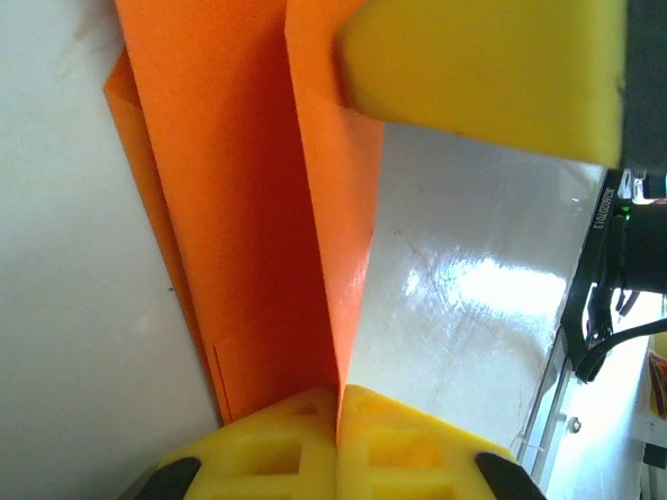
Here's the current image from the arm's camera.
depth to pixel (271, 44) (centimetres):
7
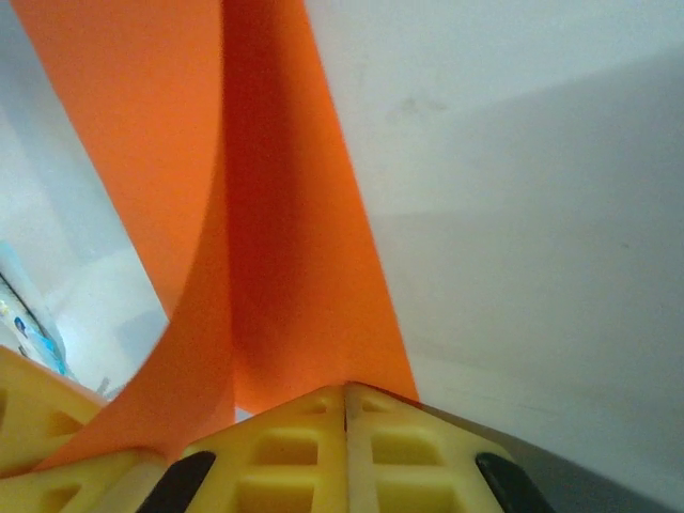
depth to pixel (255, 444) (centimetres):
7
